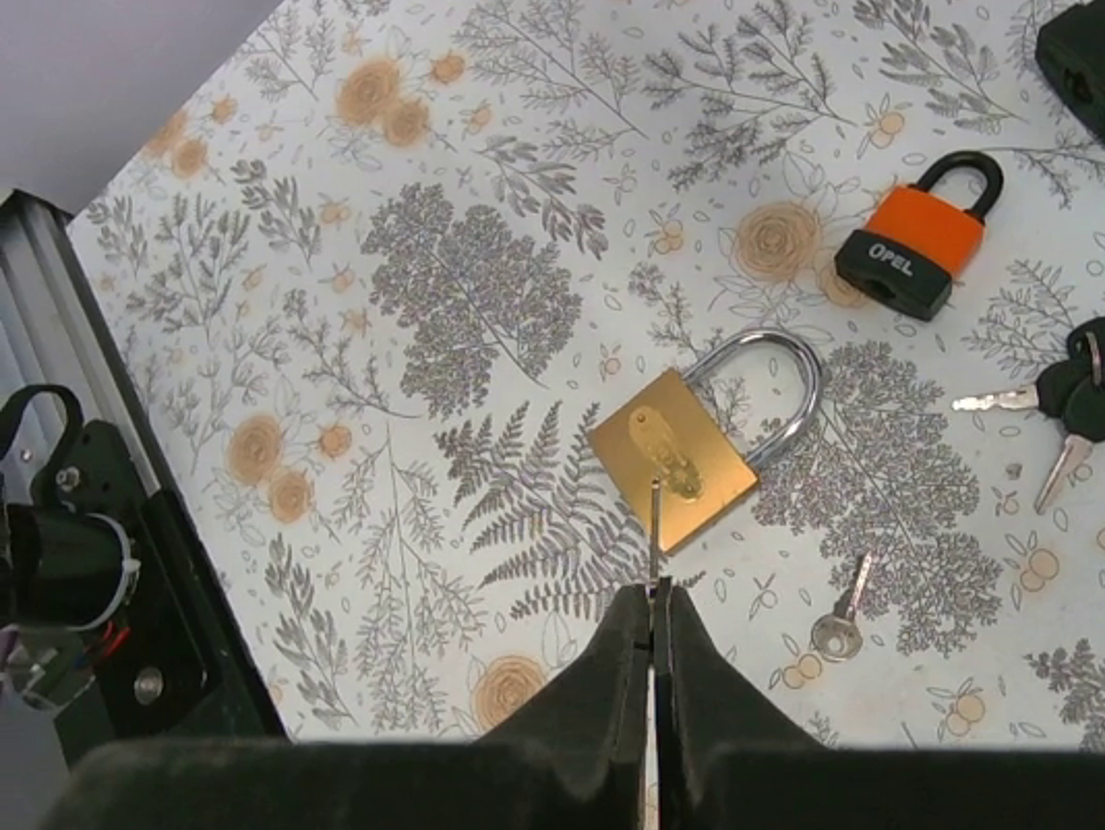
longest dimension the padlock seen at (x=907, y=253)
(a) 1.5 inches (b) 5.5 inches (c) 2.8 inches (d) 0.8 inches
(c) 2.8 inches
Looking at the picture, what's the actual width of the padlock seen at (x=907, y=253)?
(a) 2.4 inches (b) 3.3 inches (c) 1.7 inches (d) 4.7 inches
(c) 1.7 inches
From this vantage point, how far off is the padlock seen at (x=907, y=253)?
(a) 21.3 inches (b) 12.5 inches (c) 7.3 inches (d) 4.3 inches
(b) 12.5 inches
